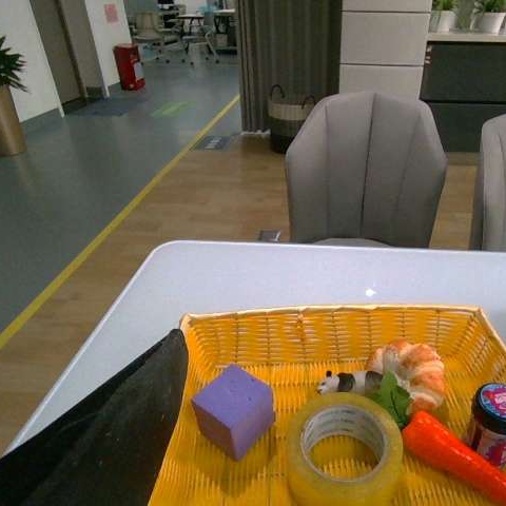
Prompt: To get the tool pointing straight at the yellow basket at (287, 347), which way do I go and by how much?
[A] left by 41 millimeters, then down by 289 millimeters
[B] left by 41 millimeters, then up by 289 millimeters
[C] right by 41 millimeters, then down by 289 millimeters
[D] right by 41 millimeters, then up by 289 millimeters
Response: A

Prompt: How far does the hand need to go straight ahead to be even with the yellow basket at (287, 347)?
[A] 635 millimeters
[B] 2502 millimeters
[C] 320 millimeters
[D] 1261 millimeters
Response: C

